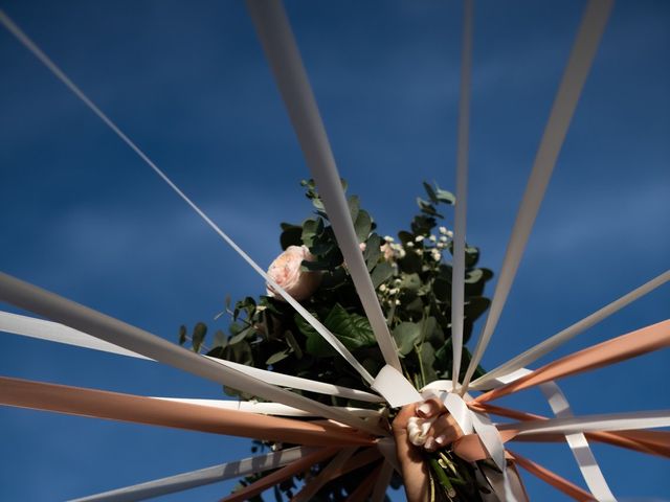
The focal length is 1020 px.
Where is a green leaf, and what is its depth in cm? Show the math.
Pixel: (350, 328)
Edges: (329, 313), (374, 344)
Size in pixels = sqrt((374 - 329)**2 + (344 - 313)**2) = 55 px
Real size ~ 6.8 cm
Depth = focal length * real size / size in pixels = 1020 * 6.8 / 55 = 126.1 cm
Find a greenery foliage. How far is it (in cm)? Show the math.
Pixel: (342, 312)
Edges: (226, 390), (477, 249)
Size in pixels = sqrt((477 - 226)**2 + (390 - 249)**2) = 288 px
Real size ~ 38.2 cm
Depth = focal length * real size / size in pixels = 1020 * 38.2 / 288 = 135.3 cm
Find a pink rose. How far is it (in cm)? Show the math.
Pixel: (293, 273)
Edges: (286, 249), (302, 299)
Size in pixels = sqrt((302 - 286)**2 + (299 - 249)**2) = 52 px
Real size ~ 6.9 cm
Depth = focal length * real size / size in pixels = 1020 * 6.9 / 52 = 135.3 cm
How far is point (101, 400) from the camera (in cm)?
97.6
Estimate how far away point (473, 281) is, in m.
1.493
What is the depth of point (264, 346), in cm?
139.0
